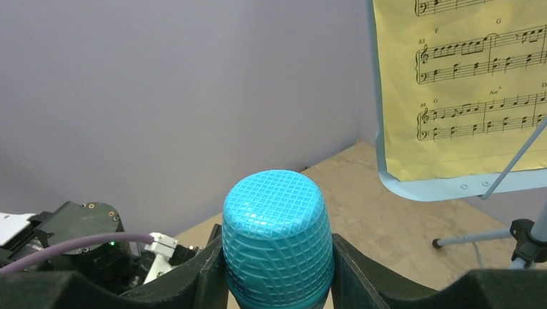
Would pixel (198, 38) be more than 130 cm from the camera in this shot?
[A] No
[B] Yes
A
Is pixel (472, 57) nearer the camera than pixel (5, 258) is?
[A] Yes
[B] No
A
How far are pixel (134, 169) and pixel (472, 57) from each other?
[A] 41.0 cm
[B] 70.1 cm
B
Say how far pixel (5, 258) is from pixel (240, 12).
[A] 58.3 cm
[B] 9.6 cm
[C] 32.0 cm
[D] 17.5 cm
A
